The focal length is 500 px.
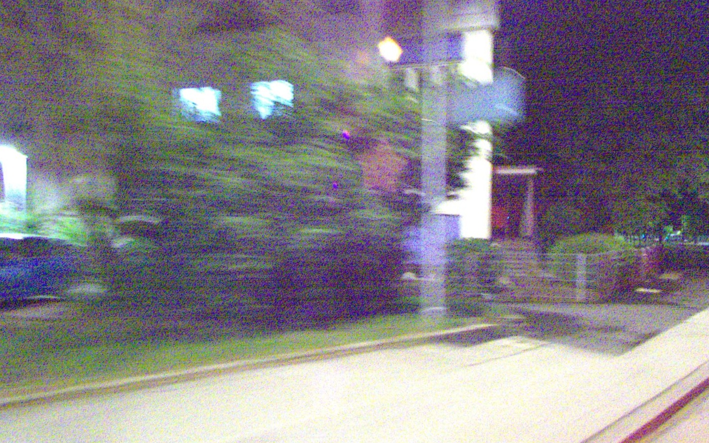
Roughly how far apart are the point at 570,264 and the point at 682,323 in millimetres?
5491

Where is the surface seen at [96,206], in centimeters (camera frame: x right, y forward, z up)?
(-324, 602, 18)

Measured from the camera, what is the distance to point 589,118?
825 inches

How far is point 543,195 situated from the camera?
34.1 metres

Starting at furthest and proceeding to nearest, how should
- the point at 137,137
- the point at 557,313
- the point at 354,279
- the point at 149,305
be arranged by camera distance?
the point at 557,313 > the point at 354,279 > the point at 149,305 > the point at 137,137

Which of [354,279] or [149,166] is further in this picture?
[354,279]

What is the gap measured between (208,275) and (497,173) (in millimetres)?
18391

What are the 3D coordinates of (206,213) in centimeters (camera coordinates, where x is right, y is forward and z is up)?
(-216, 708, 11)

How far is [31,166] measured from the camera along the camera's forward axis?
19.1 meters

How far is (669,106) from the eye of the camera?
2134 cm

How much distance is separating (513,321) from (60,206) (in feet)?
23.9

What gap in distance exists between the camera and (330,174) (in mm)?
7456

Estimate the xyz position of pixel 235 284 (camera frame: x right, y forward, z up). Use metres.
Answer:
(-1.51, 6.19, -0.78)

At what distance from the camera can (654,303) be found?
11.2 metres

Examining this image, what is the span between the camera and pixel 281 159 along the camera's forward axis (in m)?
7.03

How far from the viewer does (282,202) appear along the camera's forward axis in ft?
23.2

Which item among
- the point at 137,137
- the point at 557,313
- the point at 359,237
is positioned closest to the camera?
the point at 137,137

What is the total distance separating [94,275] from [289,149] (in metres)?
3.39

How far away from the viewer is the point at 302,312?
699 cm

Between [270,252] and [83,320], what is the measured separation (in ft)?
9.28

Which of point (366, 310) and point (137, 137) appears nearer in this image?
point (137, 137)

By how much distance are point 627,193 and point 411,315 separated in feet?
57.3
